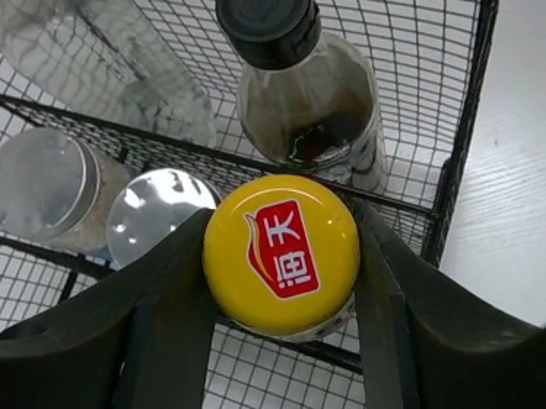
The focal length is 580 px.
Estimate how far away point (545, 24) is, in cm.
46.6
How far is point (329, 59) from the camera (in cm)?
21.9
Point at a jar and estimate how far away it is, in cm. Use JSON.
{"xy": [281, 257], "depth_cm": 11.8}
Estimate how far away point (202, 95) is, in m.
0.425
